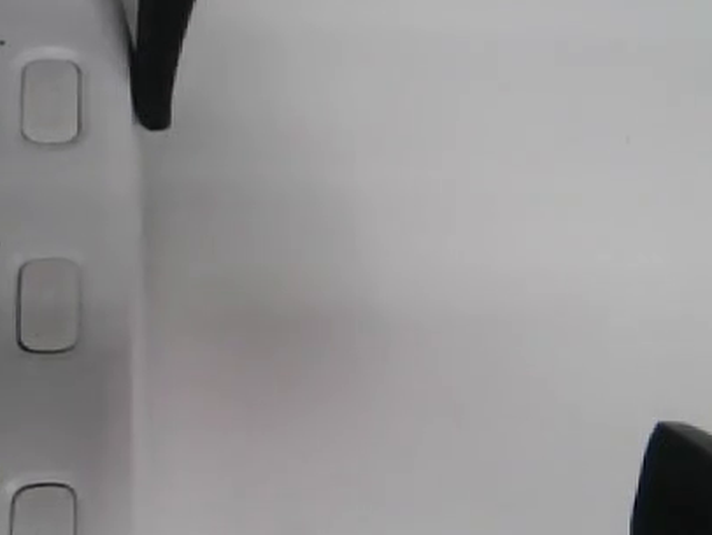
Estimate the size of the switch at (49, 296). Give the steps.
Real size: about 1.8 cm
Edges: (49, 258), (49, 353)
Apparent size = 353 - 258 = 95 px
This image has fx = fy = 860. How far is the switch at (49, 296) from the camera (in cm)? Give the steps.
Distance = focal length * real size / apparent size = 860 * 1.8 / 95 = 16.3 cm
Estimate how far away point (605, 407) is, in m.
0.197
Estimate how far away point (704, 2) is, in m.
0.223
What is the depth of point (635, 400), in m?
0.198
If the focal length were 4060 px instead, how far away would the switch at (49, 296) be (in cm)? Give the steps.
Distance = focal length * real size / apparent size = 4060 * 1.8 / 95 = 76.9 cm
